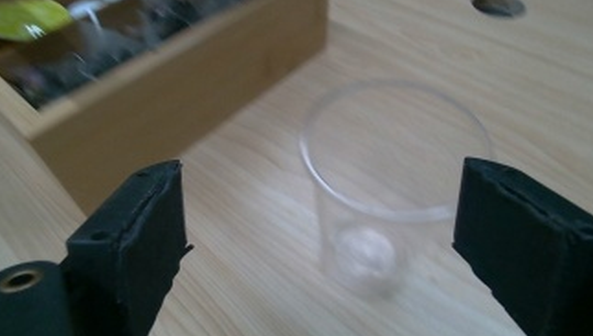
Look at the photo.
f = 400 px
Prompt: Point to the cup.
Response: (388, 197)

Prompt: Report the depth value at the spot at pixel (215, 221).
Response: 9.3in

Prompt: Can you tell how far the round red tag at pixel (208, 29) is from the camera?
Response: Not in this picture

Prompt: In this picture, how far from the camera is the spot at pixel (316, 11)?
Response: 12.0in

